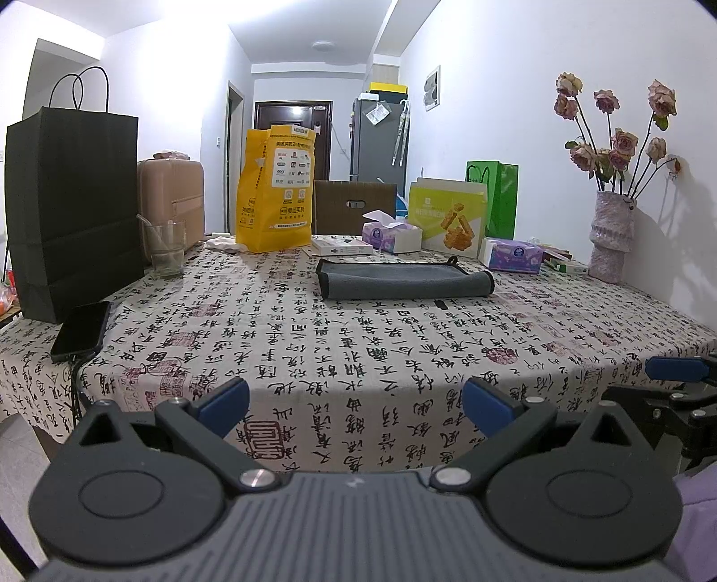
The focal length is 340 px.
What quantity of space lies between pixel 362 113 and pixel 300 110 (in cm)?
192.7

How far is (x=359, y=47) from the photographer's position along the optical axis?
135.57 inches

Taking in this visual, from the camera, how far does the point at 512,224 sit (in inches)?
34.54

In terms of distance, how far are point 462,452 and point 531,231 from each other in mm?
1228

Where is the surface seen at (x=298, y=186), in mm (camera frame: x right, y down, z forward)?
(-142, -275, 777)

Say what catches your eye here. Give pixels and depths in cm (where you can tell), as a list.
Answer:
- table (341, 354): 35.8 cm
- glass (167, 249)
- phone (81, 331): 32.8 cm
- grey towel (406, 281): 52.4 cm
- yellow bag (276, 188): 74.1 cm
- black paper bag (72, 211)

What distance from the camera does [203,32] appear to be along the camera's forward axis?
87.31 inches

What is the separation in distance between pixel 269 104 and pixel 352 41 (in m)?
1.769

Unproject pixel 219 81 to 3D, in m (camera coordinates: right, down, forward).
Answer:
(-1.455, -2.318, 2.796)

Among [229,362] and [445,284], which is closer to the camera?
[229,362]

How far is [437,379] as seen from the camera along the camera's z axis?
0.317 meters

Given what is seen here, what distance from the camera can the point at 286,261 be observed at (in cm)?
71.9

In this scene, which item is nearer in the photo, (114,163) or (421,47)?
(114,163)

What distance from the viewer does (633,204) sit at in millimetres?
622

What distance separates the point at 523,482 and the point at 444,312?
0.444 meters

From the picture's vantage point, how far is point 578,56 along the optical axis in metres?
0.759

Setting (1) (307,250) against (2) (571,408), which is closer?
(2) (571,408)

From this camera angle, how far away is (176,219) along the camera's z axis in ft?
2.173
